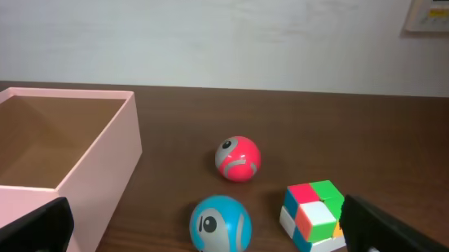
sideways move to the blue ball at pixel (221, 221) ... Right: 0.7in
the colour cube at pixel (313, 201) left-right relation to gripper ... Right
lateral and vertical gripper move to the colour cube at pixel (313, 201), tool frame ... Right: 4.4in / down: 4.5in
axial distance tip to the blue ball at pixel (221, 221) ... 4.0in
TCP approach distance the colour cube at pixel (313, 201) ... 5.1in
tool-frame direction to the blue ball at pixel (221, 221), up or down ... Down
